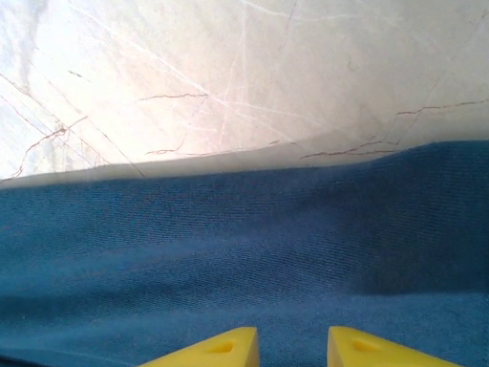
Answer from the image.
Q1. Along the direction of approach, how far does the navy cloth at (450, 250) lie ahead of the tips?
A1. 14 millimeters

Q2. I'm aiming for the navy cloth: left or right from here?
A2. right

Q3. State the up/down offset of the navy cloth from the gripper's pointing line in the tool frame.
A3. 19 millimeters up

